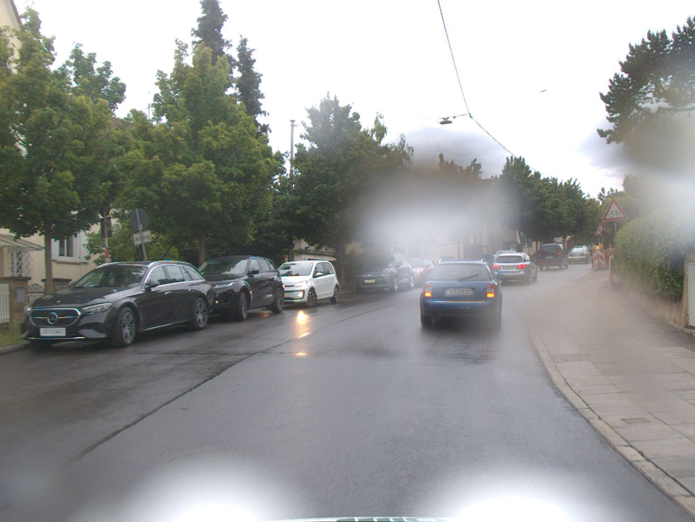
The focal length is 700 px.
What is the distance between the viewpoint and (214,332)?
47.6ft

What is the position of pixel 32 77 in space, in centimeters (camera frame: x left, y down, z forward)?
(621, -344, 1387)

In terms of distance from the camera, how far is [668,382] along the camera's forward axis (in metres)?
8.30

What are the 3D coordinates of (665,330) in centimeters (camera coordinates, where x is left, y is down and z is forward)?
(-554, 115, 1216)

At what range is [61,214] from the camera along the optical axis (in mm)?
15344

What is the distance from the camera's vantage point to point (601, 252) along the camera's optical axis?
44862 mm

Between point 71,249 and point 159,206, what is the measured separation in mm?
7187

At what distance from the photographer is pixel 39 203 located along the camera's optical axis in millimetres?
14087

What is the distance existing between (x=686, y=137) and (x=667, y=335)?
408 cm

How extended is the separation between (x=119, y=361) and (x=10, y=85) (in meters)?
6.37

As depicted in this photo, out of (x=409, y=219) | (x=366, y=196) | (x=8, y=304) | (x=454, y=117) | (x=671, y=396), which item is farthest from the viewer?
(x=409, y=219)

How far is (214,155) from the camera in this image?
21409mm

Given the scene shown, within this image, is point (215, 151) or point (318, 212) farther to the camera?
point (318, 212)

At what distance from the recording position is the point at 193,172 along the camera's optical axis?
64.8 feet

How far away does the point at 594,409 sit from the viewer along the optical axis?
7.23m

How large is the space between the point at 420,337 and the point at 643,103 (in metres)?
37.2

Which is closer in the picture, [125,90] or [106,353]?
[106,353]

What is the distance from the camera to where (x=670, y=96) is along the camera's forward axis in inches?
1650

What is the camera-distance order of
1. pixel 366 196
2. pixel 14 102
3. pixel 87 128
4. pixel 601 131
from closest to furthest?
pixel 14 102, pixel 87 128, pixel 366 196, pixel 601 131

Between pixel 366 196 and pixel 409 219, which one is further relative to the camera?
pixel 409 219

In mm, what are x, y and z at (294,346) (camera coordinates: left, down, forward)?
(882, 1357, 11740)

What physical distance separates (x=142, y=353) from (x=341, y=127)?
22.5 metres

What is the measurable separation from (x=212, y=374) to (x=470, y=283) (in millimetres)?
6465
